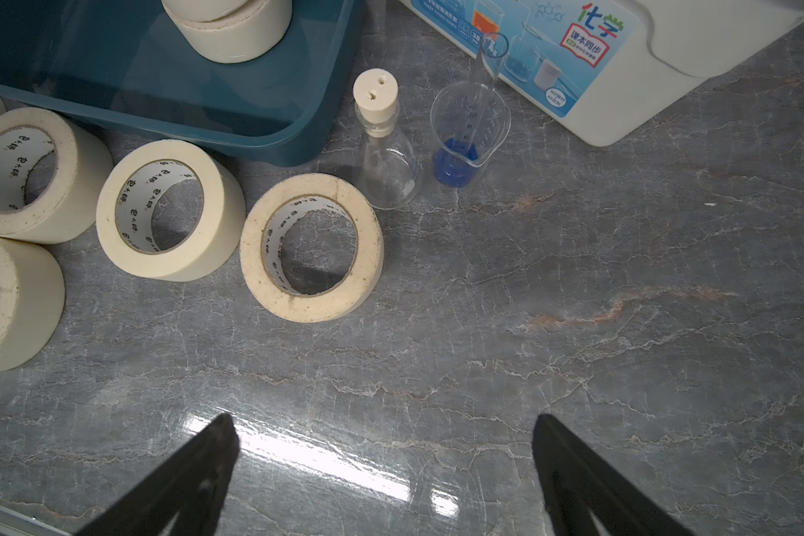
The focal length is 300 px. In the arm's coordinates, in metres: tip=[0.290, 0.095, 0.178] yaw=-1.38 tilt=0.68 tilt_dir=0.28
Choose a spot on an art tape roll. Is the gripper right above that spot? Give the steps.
Art tape roll: at (308, 192)
Spot straight below the gripper: (396, 367)
Gap right in the image ~ -0.074 m
Gap up in the image ~ 0.134 m
Image right, in the arm's axes = (cos(yaw), sin(yaw)) = (cos(-1.38), sin(-1.38)) = (0.190, -0.982)
Image up, in the arm's axes = (-sin(yaw), cos(yaw)) = (0.982, 0.190)
Move = gap right * image right + gap up * image up = -0.074 * (0.190, -0.982) + 0.134 * (0.982, 0.190) = (0.118, 0.098) m
New position = tip + move = (0.290, 0.095) + (0.118, 0.098) = (0.408, 0.193) m
Distance to move = sqrt(0.118**2 + 0.098**2) = 0.153 m
Lined up (within 0.02 m)? 0.153 >= 0.02, so no
